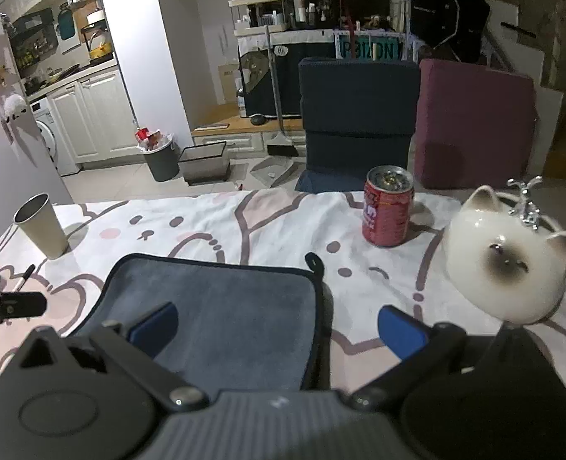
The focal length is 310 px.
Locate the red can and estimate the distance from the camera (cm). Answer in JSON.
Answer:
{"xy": [388, 213], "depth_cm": 35.8}

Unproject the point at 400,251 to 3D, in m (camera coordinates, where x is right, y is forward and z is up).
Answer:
(0.153, 0.386, -0.028)

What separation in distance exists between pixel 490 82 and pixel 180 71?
1899mm

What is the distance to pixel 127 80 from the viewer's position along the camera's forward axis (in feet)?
5.882

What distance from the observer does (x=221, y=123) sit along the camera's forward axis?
2.083 metres

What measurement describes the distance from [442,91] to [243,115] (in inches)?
52.52

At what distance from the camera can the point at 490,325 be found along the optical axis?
28.5 centimetres

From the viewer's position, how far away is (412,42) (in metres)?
1.371

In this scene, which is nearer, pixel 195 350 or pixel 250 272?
pixel 195 350

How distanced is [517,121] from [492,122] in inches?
7.98

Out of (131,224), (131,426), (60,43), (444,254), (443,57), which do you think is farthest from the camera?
(60,43)

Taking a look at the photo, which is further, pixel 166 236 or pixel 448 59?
pixel 448 59

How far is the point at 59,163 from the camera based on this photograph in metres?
2.368

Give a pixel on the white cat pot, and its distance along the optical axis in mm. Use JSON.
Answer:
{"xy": [506, 265], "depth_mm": 256}

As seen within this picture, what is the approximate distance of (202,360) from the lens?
0.955 ft

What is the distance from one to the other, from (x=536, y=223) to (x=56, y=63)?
11.648ft

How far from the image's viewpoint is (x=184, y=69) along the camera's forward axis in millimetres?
1847

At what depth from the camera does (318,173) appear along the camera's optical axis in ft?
3.651

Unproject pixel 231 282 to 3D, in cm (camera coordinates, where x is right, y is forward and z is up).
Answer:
(-6.3, 37.3, -6.4)
